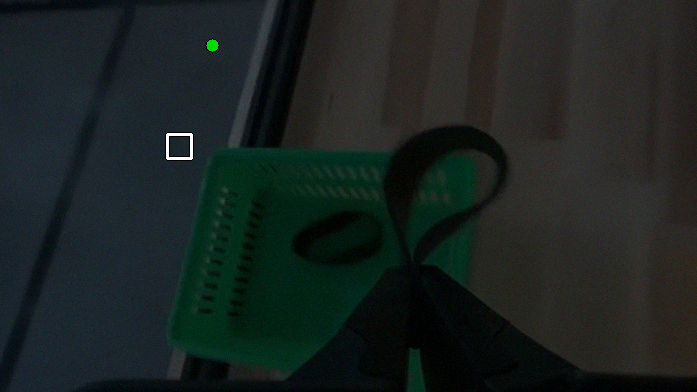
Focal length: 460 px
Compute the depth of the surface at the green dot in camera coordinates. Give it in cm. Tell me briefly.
Estimated at 160 centimetres.

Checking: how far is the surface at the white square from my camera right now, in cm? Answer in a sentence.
Its depth is about 152 centimetres.

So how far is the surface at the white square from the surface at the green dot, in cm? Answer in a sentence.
I get 38 centimetres.

